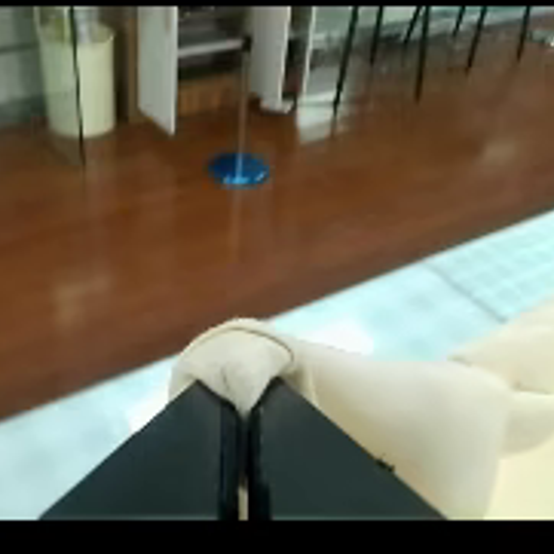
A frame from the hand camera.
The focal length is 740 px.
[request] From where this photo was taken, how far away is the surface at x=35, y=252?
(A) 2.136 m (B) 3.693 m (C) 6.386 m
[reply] (A) 2.136 m
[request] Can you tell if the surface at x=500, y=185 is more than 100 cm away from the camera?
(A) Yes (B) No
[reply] (A) Yes
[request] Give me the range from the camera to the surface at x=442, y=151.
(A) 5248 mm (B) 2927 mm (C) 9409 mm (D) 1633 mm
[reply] (B) 2927 mm
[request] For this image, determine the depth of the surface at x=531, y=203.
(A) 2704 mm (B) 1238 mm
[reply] (A) 2704 mm
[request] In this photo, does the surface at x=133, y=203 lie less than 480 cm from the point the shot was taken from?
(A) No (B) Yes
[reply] (B) Yes
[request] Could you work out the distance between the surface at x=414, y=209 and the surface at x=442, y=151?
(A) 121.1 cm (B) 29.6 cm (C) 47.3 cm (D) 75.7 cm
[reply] (C) 47.3 cm
